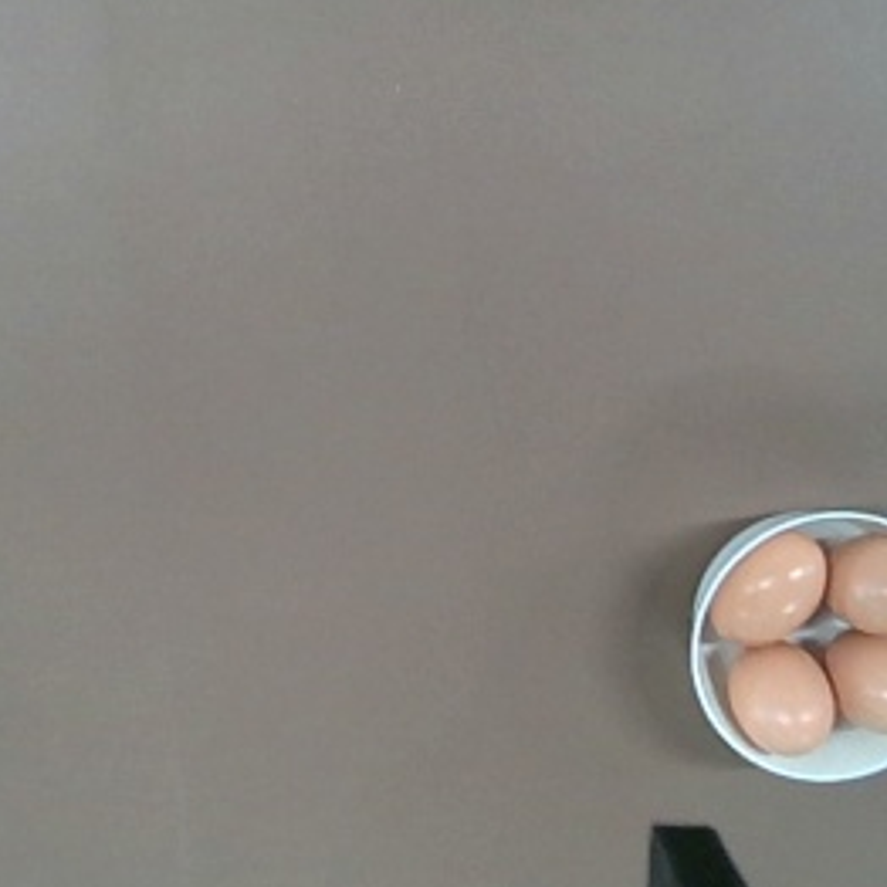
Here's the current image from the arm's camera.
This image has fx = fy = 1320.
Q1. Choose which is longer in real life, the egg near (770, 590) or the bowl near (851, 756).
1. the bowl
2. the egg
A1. 1

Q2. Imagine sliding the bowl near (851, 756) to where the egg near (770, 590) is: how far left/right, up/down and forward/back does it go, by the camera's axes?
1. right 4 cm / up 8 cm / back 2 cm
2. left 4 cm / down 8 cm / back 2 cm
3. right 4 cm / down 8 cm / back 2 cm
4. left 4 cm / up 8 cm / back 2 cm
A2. 4

